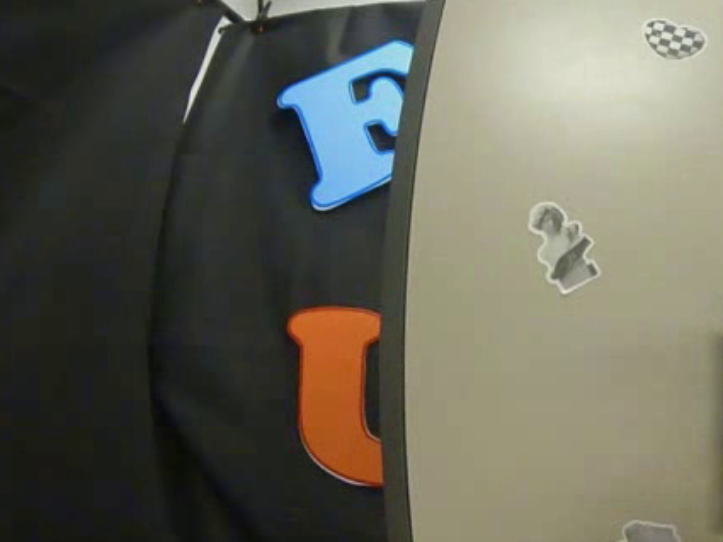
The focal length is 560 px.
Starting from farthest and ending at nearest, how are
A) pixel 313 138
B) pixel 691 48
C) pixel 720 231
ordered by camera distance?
pixel 313 138 → pixel 691 48 → pixel 720 231

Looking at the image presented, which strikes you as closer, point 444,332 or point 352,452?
point 444,332

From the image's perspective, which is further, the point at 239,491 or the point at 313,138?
the point at 313,138

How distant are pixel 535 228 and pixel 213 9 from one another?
0.89 meters

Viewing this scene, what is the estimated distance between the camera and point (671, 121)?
281mm

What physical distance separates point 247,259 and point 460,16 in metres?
0.53

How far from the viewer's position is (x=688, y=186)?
26.9cm

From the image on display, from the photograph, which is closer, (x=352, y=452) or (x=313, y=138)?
(x=352, y=452)

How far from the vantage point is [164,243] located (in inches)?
32.42

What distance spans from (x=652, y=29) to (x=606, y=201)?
6.06 inches

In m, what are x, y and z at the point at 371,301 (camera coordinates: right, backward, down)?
(0.013, -0.727, 0.045)

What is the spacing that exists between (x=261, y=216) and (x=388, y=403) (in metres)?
0.56

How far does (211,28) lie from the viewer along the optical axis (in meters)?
0.90

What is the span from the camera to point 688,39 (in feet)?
0.95

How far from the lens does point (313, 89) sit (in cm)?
85.5

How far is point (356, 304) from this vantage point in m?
0.73

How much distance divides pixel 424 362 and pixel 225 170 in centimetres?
64.7

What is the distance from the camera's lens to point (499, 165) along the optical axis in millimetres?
311

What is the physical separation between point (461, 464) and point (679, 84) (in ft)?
0.98

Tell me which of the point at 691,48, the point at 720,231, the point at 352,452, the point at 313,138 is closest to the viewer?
the point at 720,231

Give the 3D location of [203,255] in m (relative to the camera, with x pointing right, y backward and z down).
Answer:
(-0.245, -0.806, -0.031)

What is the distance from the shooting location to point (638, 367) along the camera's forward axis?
260 mm

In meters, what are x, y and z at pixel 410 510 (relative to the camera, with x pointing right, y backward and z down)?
(0.019, -0.290, 0.155)
